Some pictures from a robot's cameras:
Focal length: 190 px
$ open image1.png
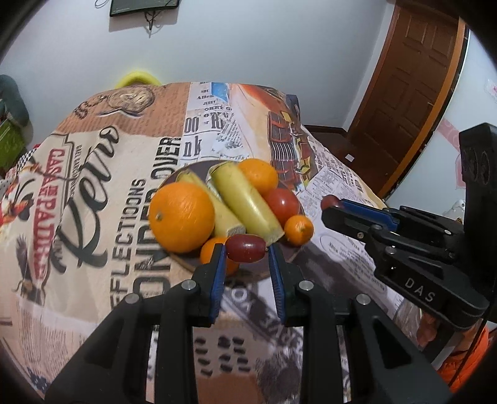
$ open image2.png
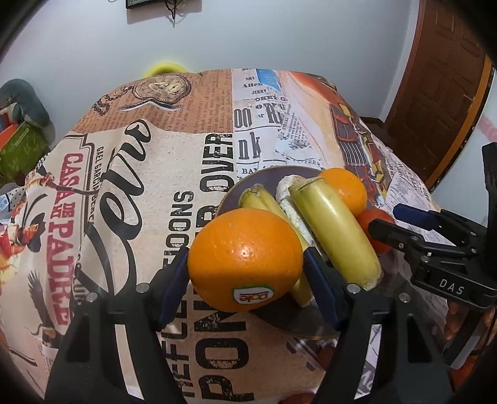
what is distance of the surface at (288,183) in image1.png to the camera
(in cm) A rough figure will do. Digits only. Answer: 31
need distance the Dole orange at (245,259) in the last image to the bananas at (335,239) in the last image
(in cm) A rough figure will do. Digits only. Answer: 9
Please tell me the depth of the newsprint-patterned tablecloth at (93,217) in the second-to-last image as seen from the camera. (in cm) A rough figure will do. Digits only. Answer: 19
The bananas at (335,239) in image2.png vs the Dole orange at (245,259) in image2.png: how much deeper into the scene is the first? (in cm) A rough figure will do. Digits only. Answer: 5
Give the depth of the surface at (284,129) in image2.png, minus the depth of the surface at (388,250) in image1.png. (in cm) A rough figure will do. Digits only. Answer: 21
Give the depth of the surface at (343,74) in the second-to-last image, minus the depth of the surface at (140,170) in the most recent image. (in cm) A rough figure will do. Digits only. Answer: 116
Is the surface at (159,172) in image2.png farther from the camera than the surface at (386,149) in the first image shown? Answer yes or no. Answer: No
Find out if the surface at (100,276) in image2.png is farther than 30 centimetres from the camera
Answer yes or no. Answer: No
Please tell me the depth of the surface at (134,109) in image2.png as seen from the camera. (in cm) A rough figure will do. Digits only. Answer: 26
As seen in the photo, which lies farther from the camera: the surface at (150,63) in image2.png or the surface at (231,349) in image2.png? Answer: surface at (150,63) in image2.png
